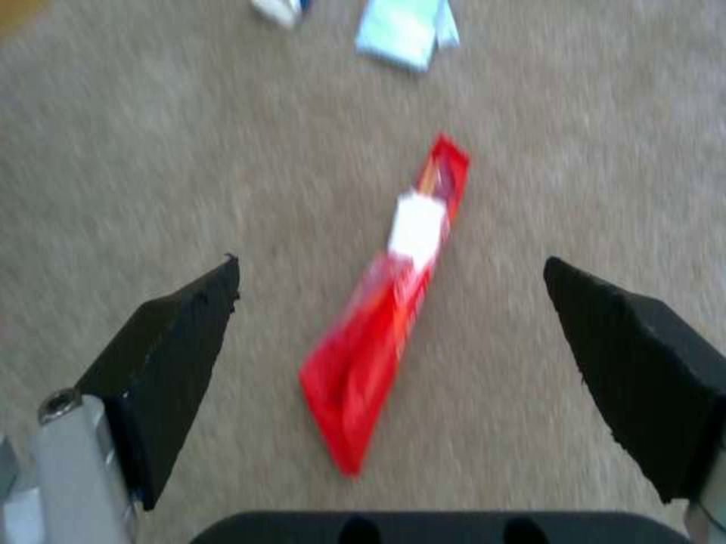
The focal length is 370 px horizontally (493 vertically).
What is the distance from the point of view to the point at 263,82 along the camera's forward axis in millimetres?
389

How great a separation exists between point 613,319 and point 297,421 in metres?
0.236

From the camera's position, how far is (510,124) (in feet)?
1.147

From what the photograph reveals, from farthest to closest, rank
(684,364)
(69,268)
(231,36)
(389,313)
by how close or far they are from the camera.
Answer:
(231,36) > (69,268) > (389,313) > (684,364)

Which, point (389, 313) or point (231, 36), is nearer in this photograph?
point (389, 313)

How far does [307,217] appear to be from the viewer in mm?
335

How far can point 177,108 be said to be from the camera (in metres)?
0.378

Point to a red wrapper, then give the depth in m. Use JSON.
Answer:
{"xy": [386, 332], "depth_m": 0.259}

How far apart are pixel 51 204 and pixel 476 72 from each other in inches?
16.67

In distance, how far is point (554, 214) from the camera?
0.318 metres

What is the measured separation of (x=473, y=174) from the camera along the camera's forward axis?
0.336 meters

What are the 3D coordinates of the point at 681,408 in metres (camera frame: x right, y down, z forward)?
(0.064, 0.021, 0.073)

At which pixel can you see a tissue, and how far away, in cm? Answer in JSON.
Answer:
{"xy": [408, 31], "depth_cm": 38.0}

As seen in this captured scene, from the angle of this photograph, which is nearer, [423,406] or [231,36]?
[423,406]

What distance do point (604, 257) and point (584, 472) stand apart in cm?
13.3

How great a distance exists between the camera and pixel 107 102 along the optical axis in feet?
1.240

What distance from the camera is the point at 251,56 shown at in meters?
0.400

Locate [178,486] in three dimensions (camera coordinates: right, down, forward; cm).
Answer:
(-13.6, 12.1, 26.9)

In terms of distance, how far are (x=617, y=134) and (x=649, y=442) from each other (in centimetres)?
33.7
